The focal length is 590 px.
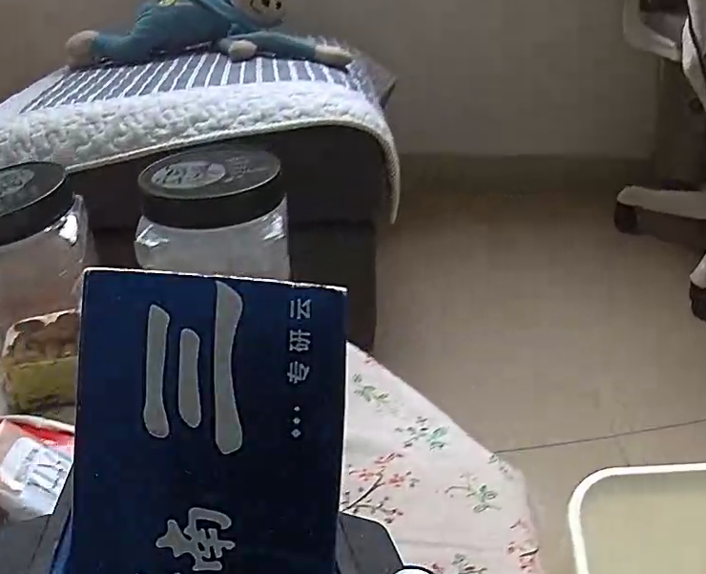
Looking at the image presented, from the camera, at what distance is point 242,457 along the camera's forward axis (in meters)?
0.080

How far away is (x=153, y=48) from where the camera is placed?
84.2 centimetres

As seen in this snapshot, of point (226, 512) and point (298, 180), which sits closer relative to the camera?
point (226, 512)

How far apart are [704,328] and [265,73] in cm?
86.3

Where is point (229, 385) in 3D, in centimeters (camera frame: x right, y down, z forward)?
(-1.7, 1.4, 8.2)

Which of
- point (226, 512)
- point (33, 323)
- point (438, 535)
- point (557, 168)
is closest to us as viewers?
point (226, 512)

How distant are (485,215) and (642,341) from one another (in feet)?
1.529

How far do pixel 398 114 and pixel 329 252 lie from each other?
2.177 feet

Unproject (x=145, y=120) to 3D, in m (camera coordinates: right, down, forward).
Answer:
(-0.223, -0.190, 0.612)

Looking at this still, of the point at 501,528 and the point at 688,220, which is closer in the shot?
the point at 501,528

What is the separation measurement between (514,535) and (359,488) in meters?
0.102

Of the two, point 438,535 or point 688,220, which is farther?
point 688,220

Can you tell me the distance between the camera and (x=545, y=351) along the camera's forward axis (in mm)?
888

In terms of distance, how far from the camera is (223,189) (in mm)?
342

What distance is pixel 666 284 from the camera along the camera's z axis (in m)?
1.060

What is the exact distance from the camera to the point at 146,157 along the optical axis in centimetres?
60.5

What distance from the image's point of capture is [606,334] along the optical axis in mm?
927

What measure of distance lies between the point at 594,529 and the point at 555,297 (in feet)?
2.253

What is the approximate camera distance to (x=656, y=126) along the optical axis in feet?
4.411

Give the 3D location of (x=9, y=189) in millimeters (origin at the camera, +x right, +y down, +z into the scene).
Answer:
(-224, -69, 340)

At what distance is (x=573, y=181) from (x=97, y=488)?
4.809 feet

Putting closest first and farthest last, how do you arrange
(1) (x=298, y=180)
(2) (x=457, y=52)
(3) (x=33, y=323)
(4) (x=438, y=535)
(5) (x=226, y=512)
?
1. (5) (x=226, y=512)
2. (4) (x=438, y=535)
3. (3) (x=33, y=323)
4. (1) (x=298, y=180)
5. (2) (x=457, y=52)

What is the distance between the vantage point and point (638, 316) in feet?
3.186
